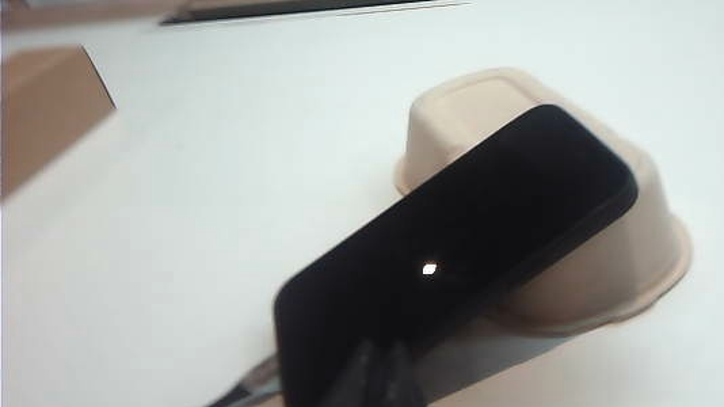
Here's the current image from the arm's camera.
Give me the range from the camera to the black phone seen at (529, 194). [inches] 10.1in
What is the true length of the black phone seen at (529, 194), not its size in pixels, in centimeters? 16.2cm
